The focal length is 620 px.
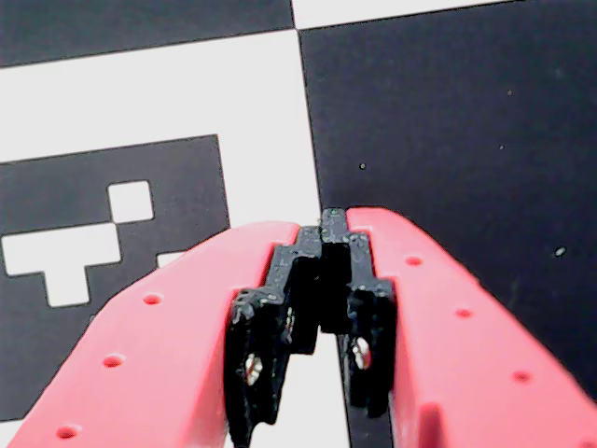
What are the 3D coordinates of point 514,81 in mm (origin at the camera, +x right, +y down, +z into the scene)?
(36, -26, 112)

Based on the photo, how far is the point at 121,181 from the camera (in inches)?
4.52

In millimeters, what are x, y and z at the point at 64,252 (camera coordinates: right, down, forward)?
(-50, 6, 117)

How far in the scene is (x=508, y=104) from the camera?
112 mm

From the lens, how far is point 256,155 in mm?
114

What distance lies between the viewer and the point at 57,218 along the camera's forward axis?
11.6cm

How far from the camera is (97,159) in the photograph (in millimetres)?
114

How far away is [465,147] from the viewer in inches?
4.47

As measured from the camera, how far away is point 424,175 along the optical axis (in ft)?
0.375

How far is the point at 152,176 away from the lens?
0.115 metres

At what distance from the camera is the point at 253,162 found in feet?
0.375

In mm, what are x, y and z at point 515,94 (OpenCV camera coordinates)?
(37, -24, 112)
